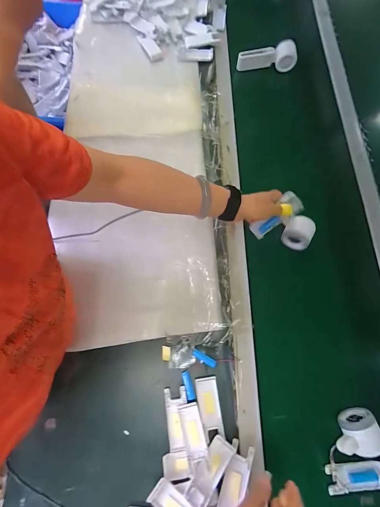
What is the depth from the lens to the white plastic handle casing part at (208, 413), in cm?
46.2
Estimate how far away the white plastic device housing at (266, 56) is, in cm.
75.2
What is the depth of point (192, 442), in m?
0.43
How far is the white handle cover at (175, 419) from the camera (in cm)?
45.9
